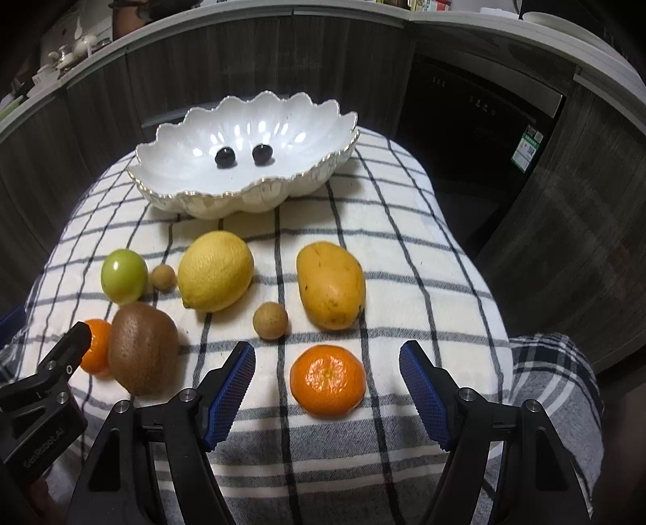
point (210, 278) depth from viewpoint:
15.2 centimetres
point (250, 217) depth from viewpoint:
25.0 centimetres
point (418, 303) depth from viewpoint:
20.4 centimetres
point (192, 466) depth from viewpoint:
4.4 centimetres
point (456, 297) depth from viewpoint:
21.0 centimetres
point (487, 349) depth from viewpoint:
18.0 centimetres
